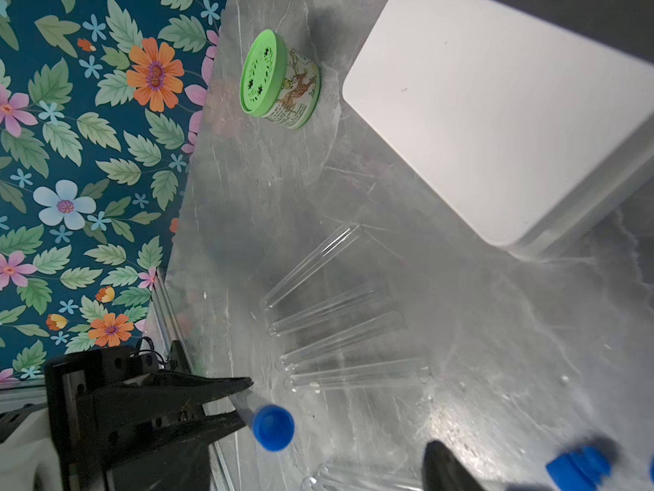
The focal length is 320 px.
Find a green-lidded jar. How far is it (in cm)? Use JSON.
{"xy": [280, 78], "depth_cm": 27.6}
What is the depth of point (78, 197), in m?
0.591
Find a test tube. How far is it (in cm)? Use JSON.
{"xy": [350, 232], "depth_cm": 25.9}
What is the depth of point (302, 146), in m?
0.320
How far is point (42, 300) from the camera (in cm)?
65.0
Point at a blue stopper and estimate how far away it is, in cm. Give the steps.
Position in the image: (274, 422)
Edge pixels: (257, 411), (289, 442)
Size in the image = √((289 − 257)² + (442 − 411)²) = 45 px
Real size ≈ 1.8 cm
Depth = focal length × real size / size in the image = 320 × 1.8 / 45 = 12.8 cm
